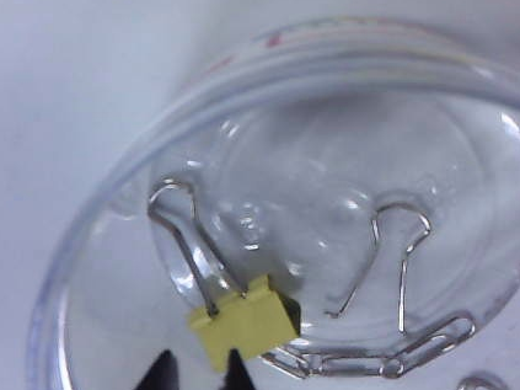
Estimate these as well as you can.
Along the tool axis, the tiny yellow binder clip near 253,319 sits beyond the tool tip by 0.032 m.
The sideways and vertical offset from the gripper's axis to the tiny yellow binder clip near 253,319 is 0.008 m right and 0.028 m down.
